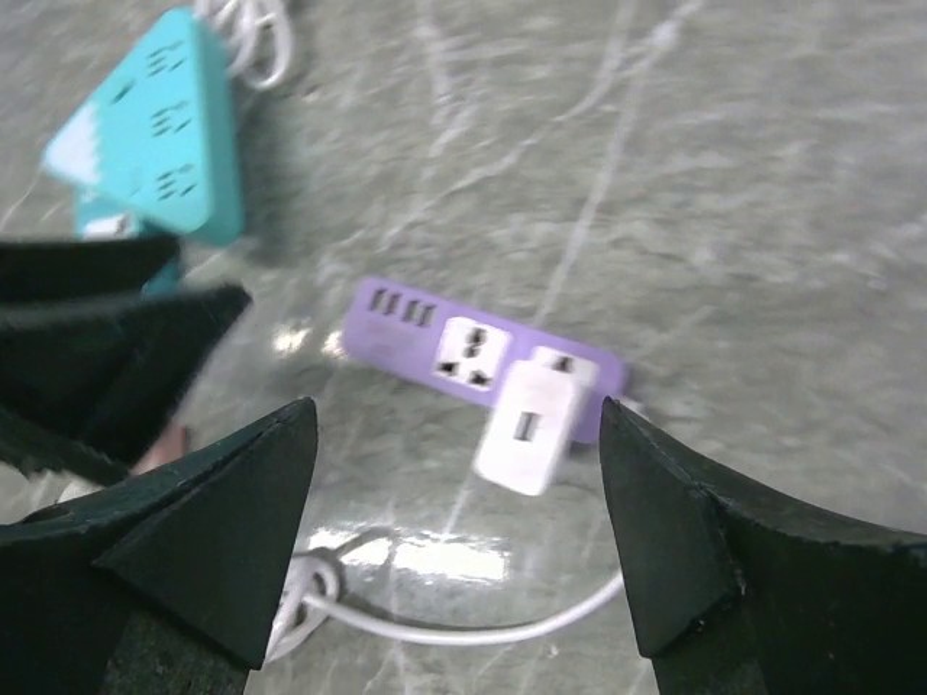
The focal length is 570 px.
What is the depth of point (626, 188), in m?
0.334
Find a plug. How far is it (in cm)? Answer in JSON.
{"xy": [542, 398], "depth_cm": 24.4}
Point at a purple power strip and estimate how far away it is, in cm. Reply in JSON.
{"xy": [445, 346], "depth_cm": 31.5}
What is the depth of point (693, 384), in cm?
31.1
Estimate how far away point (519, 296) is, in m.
0.340
